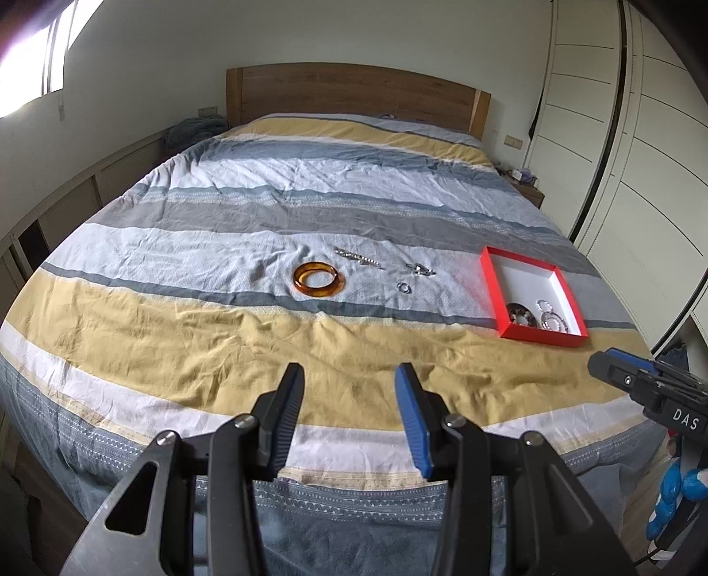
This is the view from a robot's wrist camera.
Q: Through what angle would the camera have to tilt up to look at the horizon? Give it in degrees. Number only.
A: 42
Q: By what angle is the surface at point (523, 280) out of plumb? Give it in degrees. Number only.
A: 84
